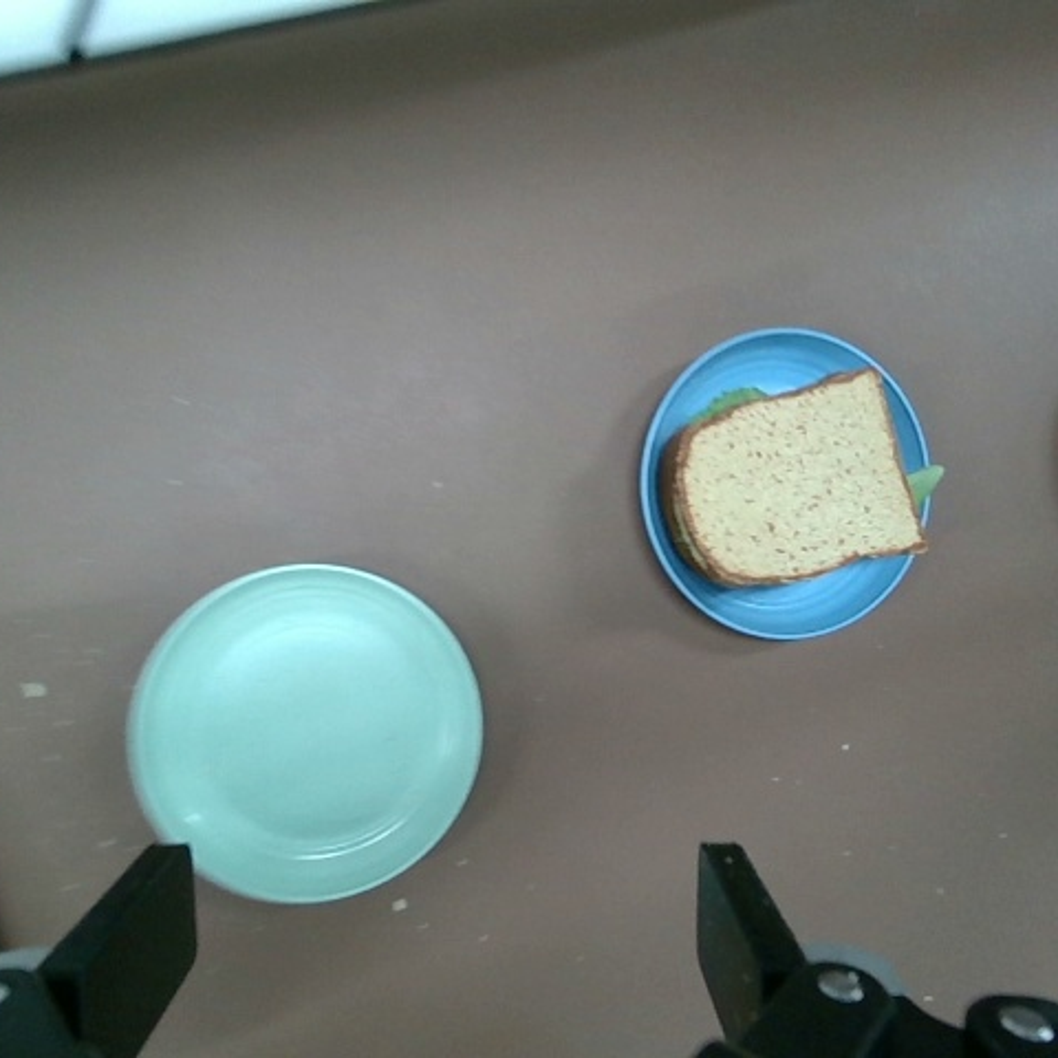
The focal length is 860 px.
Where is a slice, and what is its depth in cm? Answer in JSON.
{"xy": [787, 490], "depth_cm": 50.1}
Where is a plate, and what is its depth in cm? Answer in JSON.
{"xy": [307, 706], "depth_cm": 51.3}
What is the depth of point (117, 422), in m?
0.497
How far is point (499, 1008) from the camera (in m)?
0.543
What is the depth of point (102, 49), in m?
0.485
